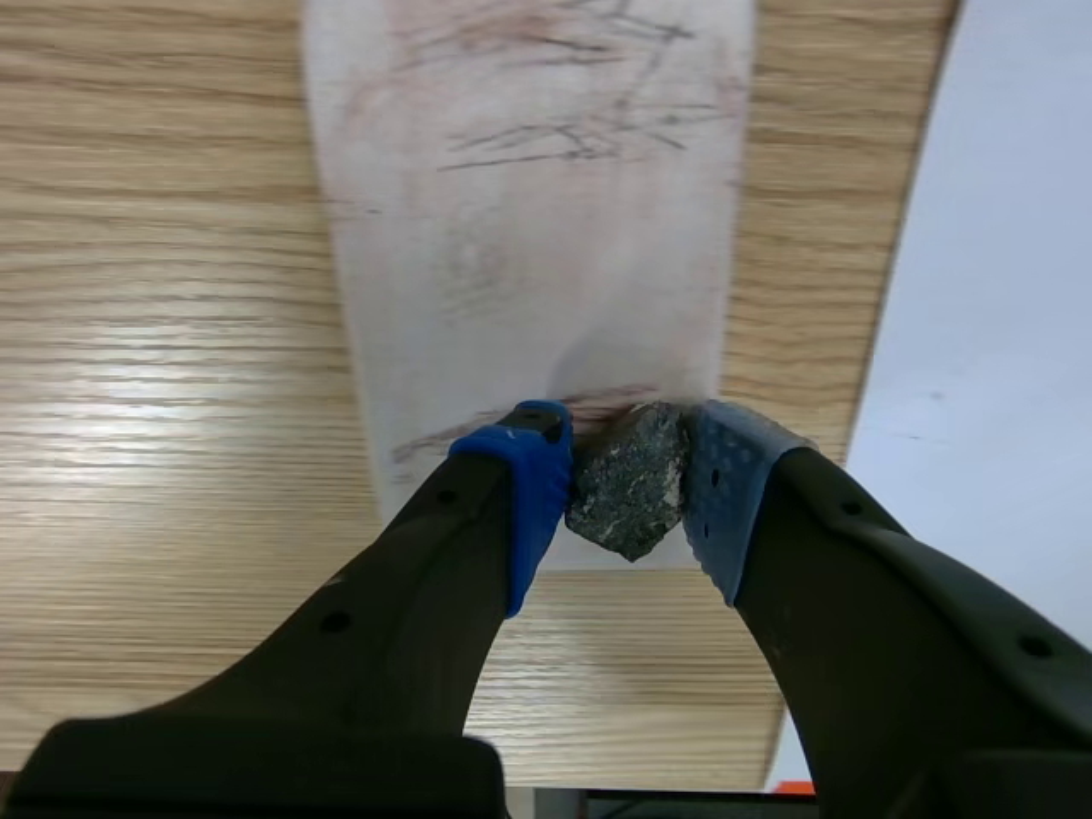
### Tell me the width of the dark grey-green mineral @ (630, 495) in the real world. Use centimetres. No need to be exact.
About 2cm across.

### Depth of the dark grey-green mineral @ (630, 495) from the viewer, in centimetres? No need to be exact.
The depth is 13cm.

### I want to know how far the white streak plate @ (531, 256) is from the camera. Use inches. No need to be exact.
The camera is 4in from the white streak plate @ (531, 256).

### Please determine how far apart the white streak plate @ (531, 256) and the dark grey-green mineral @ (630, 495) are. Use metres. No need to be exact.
Approximately 0.05m.

